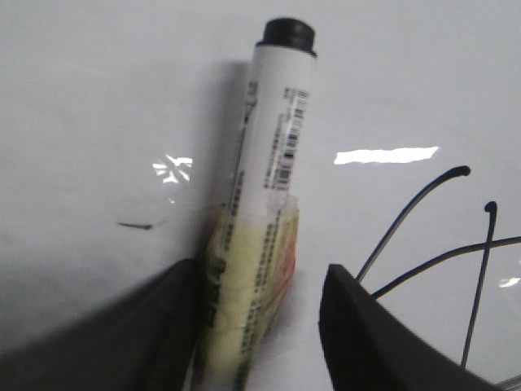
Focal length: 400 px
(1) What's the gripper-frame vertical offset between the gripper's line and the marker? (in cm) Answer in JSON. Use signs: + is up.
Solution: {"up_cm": 1.7}
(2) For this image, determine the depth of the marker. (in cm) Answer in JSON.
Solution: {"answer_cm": 9.8}
